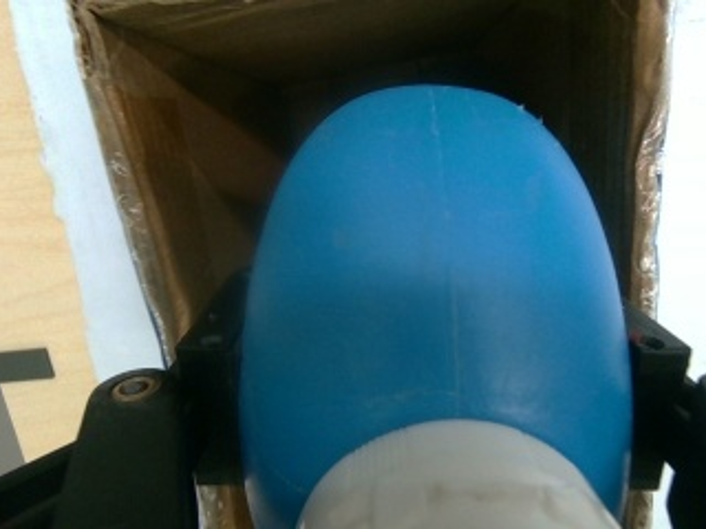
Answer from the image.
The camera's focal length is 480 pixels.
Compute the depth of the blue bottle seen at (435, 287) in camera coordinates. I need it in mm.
67 millimetres.
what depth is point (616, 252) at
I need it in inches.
3.0 inches.
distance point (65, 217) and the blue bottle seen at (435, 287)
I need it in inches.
10.9 inches.
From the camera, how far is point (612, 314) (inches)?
2.8 inches.
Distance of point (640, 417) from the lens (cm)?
7.6 centimetres.
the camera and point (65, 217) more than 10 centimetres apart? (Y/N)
Y.
